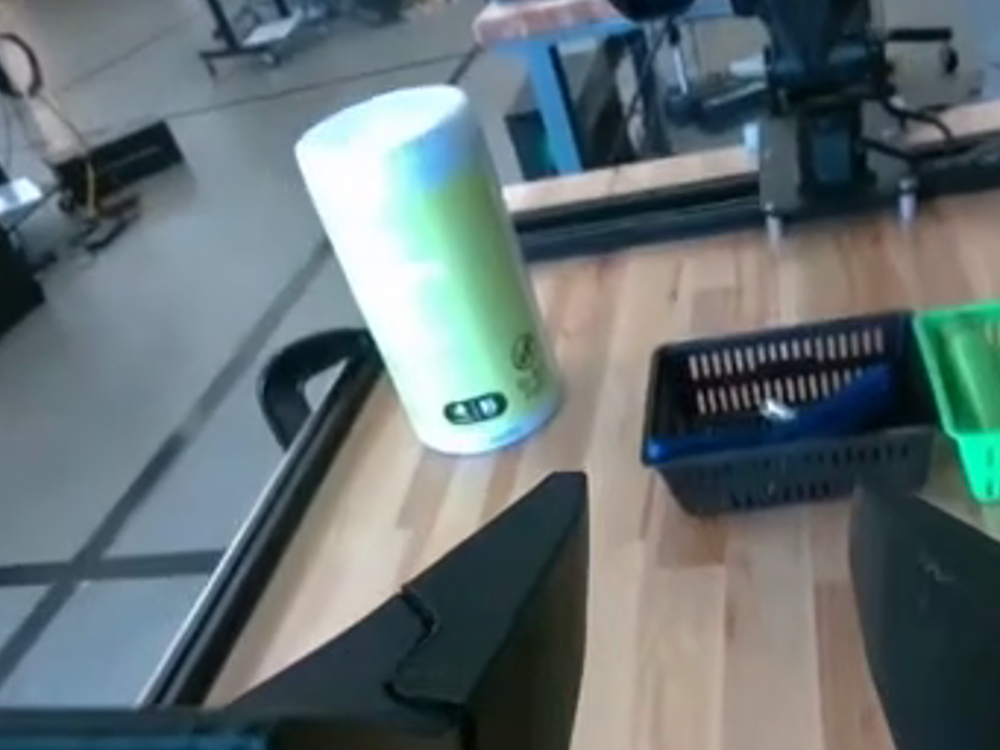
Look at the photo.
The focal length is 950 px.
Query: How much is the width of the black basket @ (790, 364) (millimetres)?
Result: 162 mm
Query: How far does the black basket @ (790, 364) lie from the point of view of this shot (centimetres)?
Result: 58.3 cm
